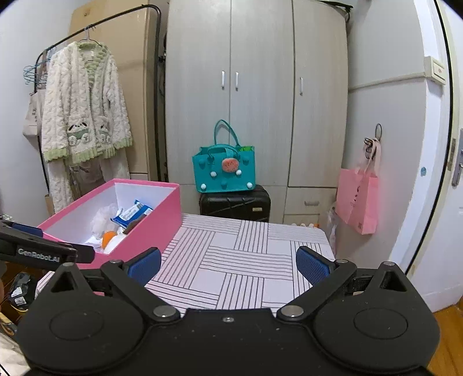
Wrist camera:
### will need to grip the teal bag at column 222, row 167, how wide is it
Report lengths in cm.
About 28.8 centimetres.

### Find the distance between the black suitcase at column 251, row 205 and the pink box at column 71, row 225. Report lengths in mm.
About 791 millimetres.

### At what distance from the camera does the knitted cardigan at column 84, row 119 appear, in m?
About 0.800 metres.

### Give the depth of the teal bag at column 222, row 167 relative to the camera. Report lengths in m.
About 0.964 metres.

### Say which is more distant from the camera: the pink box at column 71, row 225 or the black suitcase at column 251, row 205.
The black suitcase.

